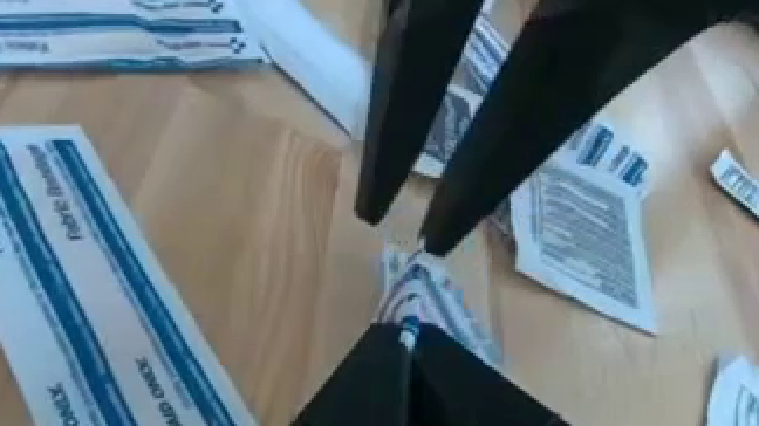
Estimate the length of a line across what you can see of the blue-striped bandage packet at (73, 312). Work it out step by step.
Physical span: about 3.3 cm
Edges: (3, 350), (160, 266)
Span in the image = sqrt((160 - 3)^2 + (350 - 266)^2) = 178 px
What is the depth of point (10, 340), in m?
0.126
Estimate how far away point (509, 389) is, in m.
0.083
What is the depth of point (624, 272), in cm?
21.8
